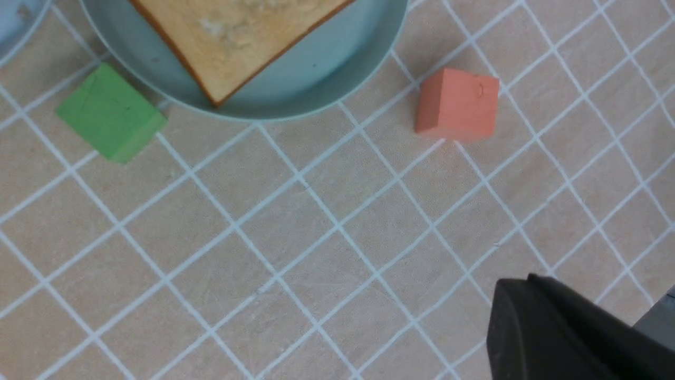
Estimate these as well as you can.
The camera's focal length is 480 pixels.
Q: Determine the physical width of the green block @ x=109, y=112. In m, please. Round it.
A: That'd be about 0.04 m.
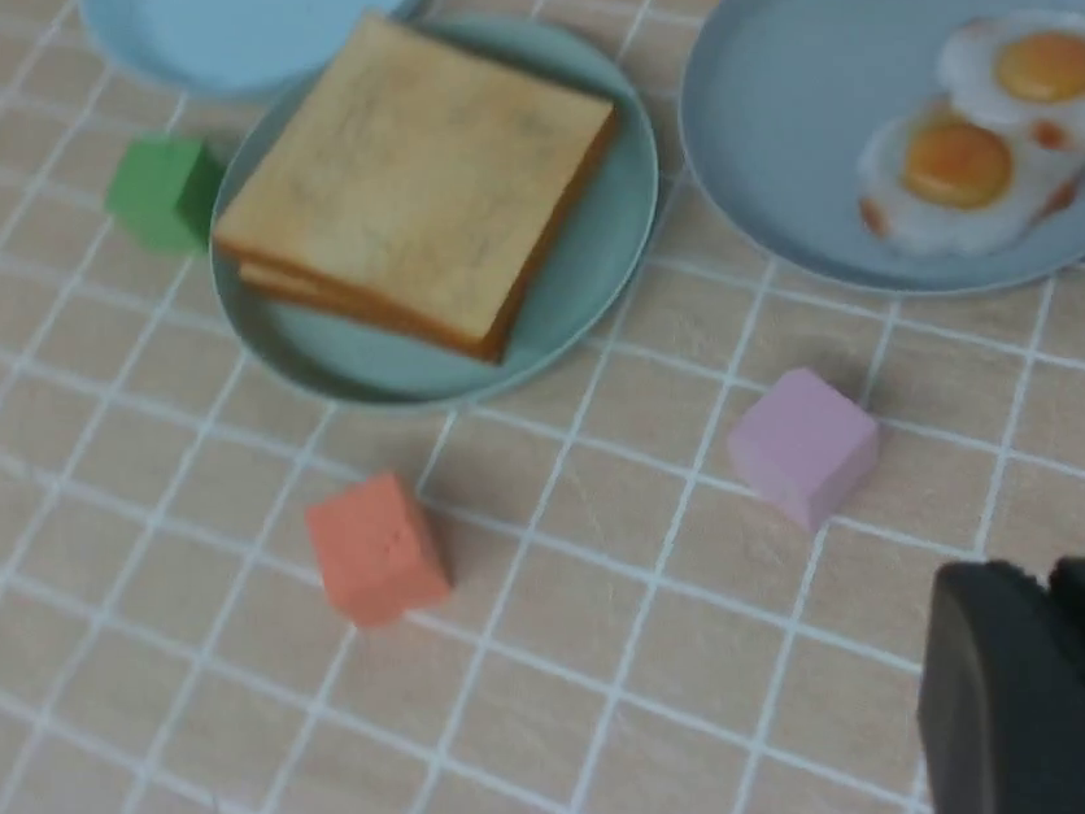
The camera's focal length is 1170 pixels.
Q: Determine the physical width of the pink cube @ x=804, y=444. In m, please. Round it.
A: That'd be about 0.04 m.
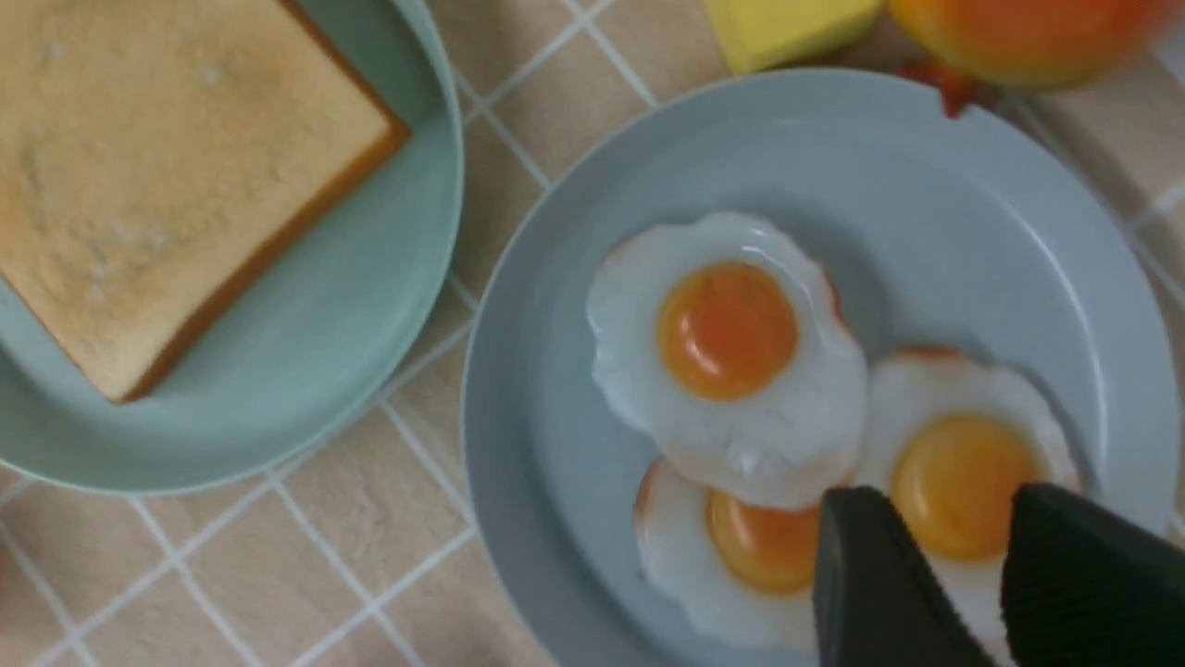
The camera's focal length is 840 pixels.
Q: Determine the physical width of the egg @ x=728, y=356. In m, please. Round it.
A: That'd be about 0.09 m.
